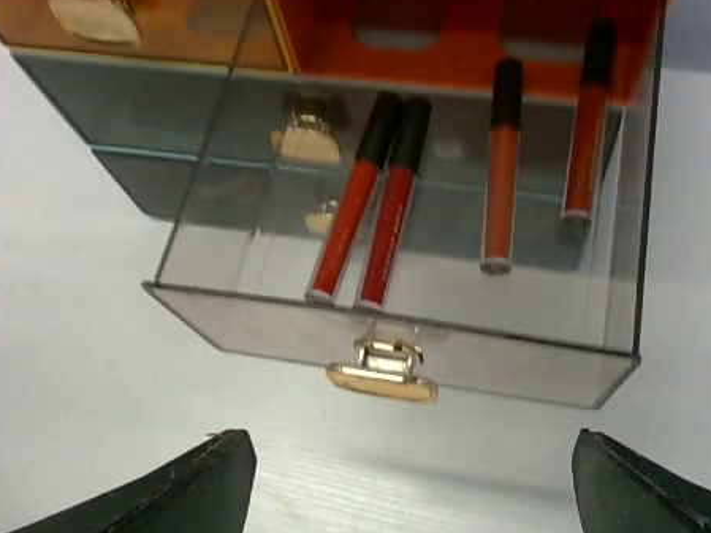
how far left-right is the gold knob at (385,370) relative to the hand Looks like 0.8 cm left.
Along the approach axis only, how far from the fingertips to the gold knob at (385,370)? It's 5.0 cm.
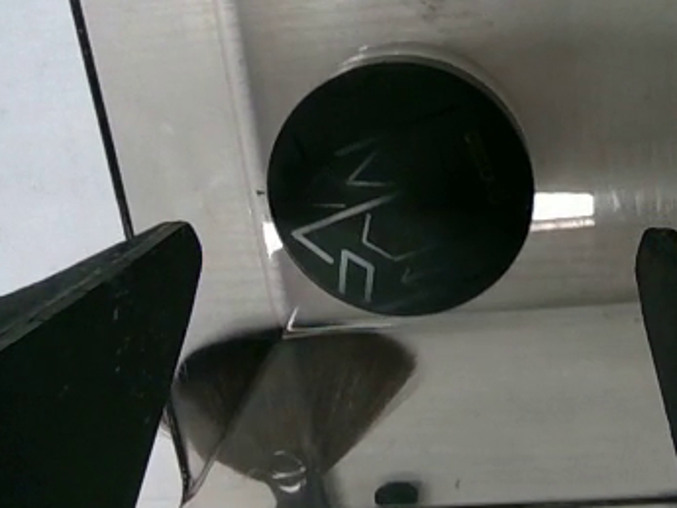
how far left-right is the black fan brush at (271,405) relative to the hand Looks like 4.7 cm left.
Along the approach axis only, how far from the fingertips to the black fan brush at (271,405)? It's 0.6 cm.
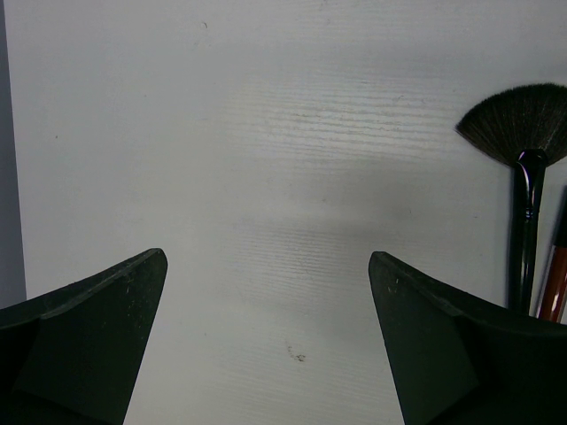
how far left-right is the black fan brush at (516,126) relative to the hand Looks like 15.0 cm right.
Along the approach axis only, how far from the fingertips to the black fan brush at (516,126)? It's 9.5 cm.
